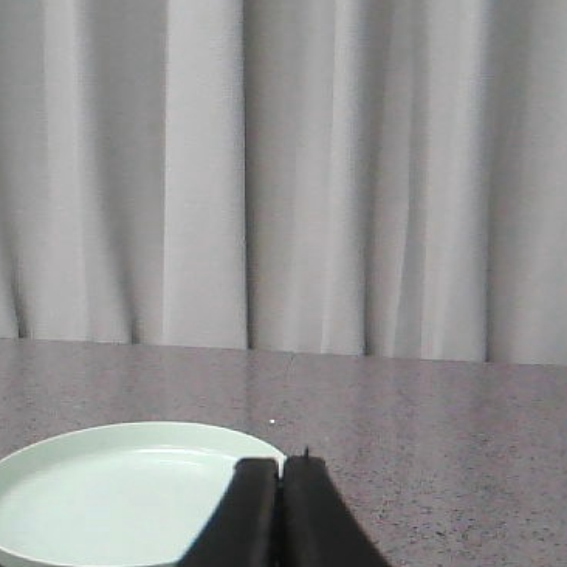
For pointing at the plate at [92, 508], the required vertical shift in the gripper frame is down.
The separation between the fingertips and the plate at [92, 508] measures 35.0 centimeters.
